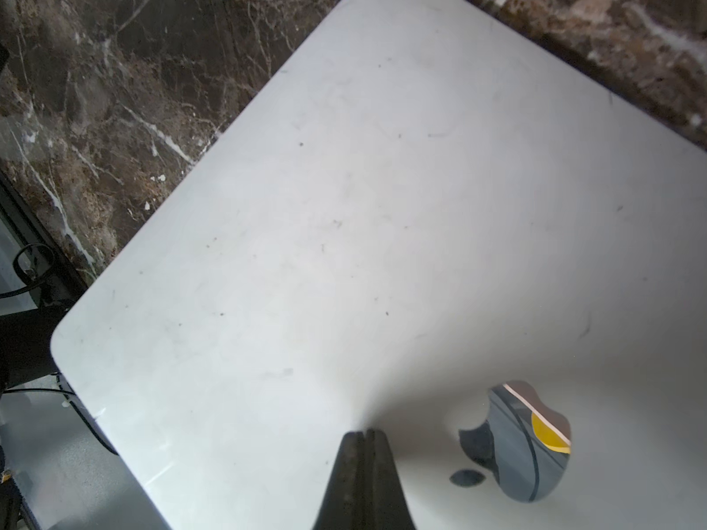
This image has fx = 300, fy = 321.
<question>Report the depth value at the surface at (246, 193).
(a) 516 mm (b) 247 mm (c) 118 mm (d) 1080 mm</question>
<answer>c</answer>
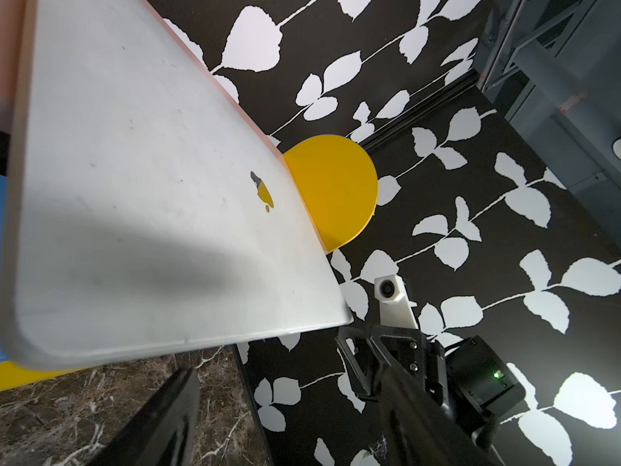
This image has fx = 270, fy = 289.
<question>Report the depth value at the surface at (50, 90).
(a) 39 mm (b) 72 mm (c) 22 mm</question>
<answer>b</answer>
